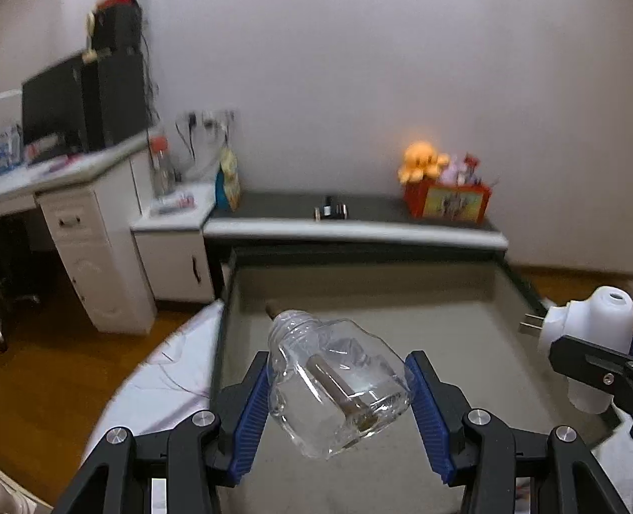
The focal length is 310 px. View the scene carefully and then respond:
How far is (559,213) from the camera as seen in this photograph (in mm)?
1384

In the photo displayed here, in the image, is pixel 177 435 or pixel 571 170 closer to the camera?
pixel 177 435

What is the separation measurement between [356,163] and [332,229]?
1.316 ft

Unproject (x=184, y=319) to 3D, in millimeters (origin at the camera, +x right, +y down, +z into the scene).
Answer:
(-585, 265, 1248)

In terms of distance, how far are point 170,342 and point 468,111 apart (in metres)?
1.41

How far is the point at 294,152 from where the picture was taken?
4.200 ft

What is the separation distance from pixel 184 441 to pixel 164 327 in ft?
4.34

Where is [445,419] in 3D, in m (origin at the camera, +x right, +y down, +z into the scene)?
(0.035, 0.044, 0.071)

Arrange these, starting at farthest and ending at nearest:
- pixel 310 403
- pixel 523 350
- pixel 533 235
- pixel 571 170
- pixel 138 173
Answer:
1. pixel 533 235
2. pixel 571 170
3. pixel 138 173
4. pixel 523 350
5. pixel 310 403

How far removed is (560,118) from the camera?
1089 mm

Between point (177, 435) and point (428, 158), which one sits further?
point (428, 158)

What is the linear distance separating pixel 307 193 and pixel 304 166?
0.407 feet

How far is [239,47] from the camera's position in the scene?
1.02 meters

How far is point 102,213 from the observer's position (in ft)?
2.77

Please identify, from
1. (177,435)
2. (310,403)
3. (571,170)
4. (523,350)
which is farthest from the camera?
(571,170)

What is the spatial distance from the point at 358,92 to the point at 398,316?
1.12 metres

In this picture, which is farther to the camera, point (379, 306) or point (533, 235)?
point (533, 235)

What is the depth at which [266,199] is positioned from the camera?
128.8 cm

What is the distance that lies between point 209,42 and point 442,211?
121.1 cm

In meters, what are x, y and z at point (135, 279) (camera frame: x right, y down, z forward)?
(-0.723, 0.077, 1.077)

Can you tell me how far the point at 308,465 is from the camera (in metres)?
0.17

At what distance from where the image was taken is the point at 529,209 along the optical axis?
1385mm

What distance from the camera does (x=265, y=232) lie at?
1.07m
